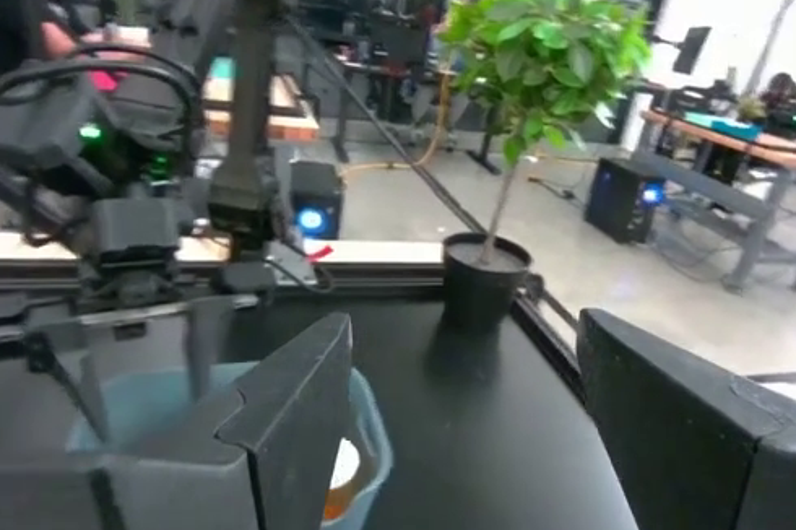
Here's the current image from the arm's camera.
Tell me which way, left or right, the TCP should go for the blue bin seen at (145, 397). Tell me briefly.
Left, I think.
What forward advance puts the fingertips level with the blue bin seen at (145, 397)? Answer in cm. A rough figure will do. Answer in a sentence.
I'd say 25 cm.
In the image seen by the wrist camera, must the arm shift upward or downward to aim at the blue bin seen at (145, 397)? Tell me briefly.
Down, as the camera sees it.
